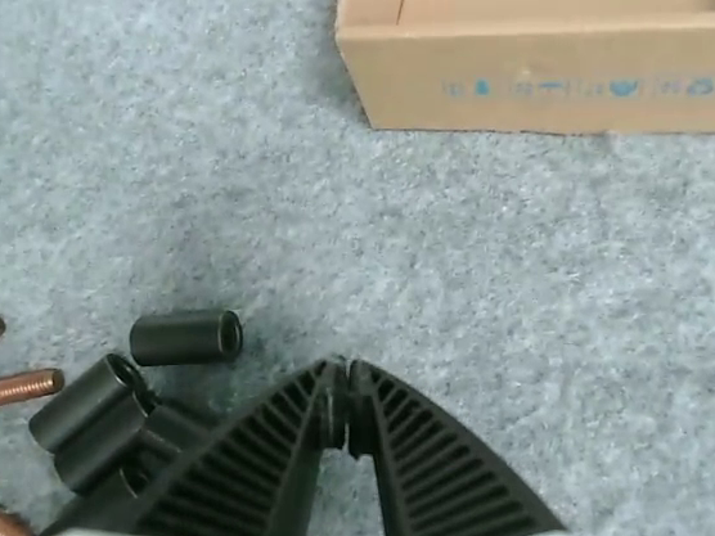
From the viewpoint of this photo, the point at <40, 189> is 263 millimeters away.
The point at <287, 305> is at a depth of 209 millimeters.
In this photo, of the point at <557, 189> and the point at <158, 98>, the one closer to the camera is the point at <557, 189>.
For the point at <8, 133> versus the point at <647, 291>, the deeper object is the point at <8, 133>.
From where the picture was taken, the point at <368, 465> is about 179 millimeters away.
